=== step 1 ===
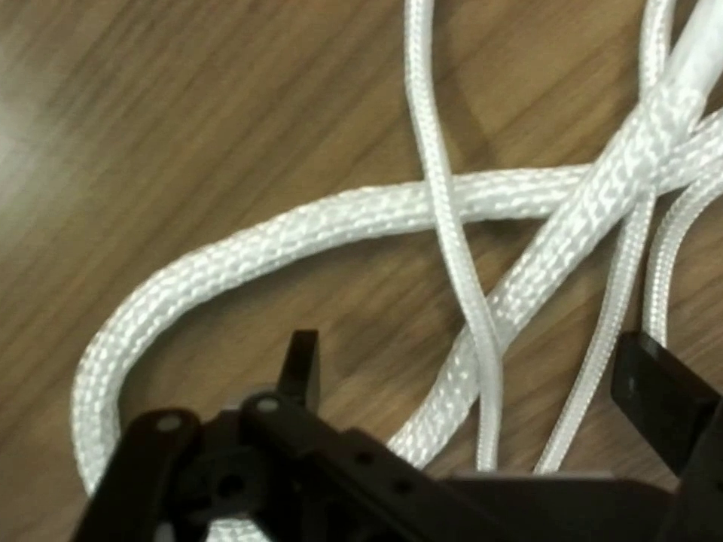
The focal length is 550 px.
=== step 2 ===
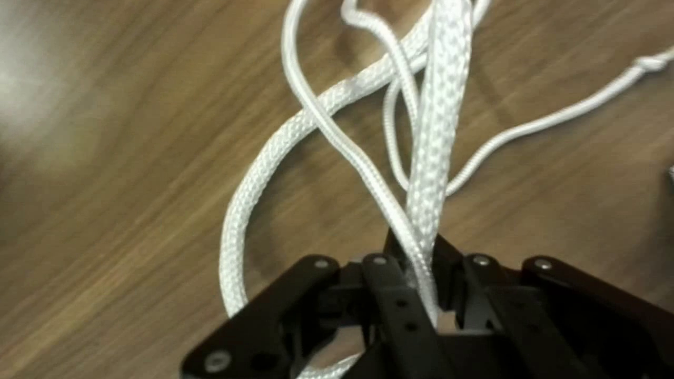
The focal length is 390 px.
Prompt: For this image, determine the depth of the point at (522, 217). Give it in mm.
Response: 259 mm.

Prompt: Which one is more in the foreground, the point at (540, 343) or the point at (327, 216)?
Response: The point at (540, 343).

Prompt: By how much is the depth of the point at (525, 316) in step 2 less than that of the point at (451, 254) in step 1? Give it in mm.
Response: 57 mm.

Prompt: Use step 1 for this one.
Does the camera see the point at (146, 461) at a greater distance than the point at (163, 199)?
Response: No.

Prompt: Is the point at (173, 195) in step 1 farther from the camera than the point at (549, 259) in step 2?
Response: Yes.

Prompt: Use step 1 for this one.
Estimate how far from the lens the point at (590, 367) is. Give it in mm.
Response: 170 mm.

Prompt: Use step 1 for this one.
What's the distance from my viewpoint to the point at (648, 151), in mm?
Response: 137 mm.

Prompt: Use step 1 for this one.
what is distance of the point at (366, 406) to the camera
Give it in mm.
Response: 180 mm.

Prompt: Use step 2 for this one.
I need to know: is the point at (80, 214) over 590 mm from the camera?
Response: No.

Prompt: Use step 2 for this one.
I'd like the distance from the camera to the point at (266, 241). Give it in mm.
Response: 253 mm.

